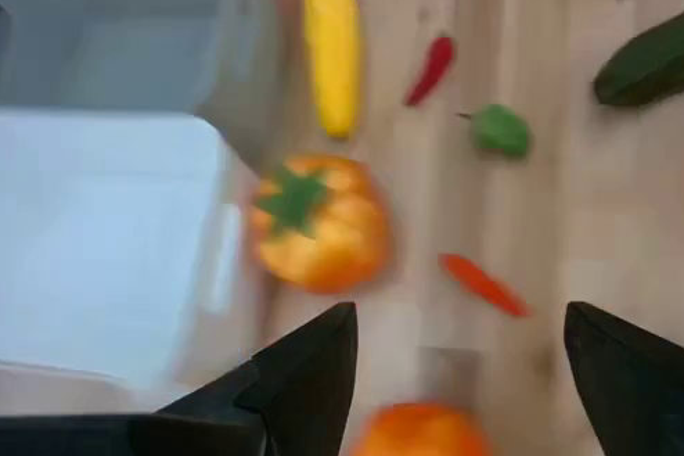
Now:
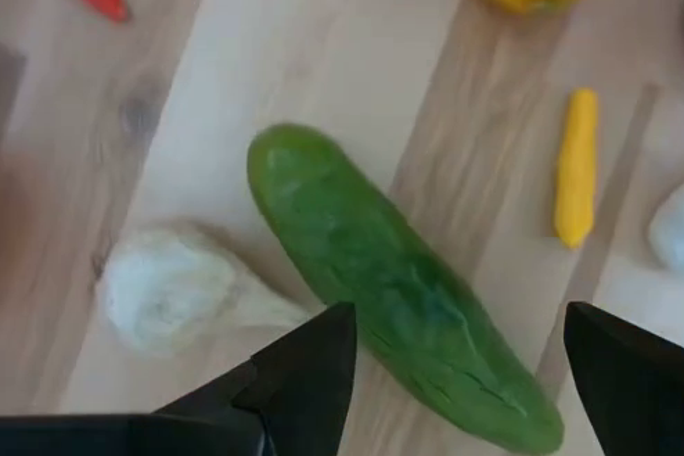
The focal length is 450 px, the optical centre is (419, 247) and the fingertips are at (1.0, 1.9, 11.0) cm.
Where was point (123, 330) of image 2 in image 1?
out of view
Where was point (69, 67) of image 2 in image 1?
[503, 352]
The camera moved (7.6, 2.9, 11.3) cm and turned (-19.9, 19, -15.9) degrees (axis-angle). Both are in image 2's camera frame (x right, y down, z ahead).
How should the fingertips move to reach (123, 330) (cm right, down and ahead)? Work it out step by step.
Match in image 1: out of view, so can't triangulate
Depth by eye ≈ 13.0 cm
Right of the camera = (x − centre x) × depth ÷ focal length = (123 − 419) × 13.0 ÷ 450 = -8.6 cm
Down from the camera = (y − centre y) × depth ÷ focal length = (330 − 247) × 13.0 ÷ 450 = 2.4 cm
From the fingertips = (right, down, depth) − fingertips = (-8.6, 2.4, 13.0) − (1.0, 1.9, 11.0) = (-9.6, 0.5, 2.0) cm
Between the fingers? no
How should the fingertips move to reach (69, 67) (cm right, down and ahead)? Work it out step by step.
Match in image 1: (503, 352)
Lens distortion: small
With the camera's turn undone = (503, 352) rotated by (19.9, -19, 15.9) degrees = (343, 192)
Disparity in x = 343 − 69 = 274 px
Pixels from centre = 343 − 419 = -76 px
Depth = (focal length × move right − pixels from centre × move ahead) ÷ disparity = (450 × 7.6 − (-76) × 11.3) ÷ 274 = (3420 − (-858.8)) ÷ 274 = 4278.8 ÷ 274 = 15.6 cm
Right of the camera ≈ -12.3 cm
Down from the camera ≈ -6.3 cm
From the fingertips = (right, down, depth) − fingertips = (-12.3, -6.3, 15.6) − (1.0, 1.9, 11.0) = (-13.3, -8.2, 4.6) cm
Between the fingers? no
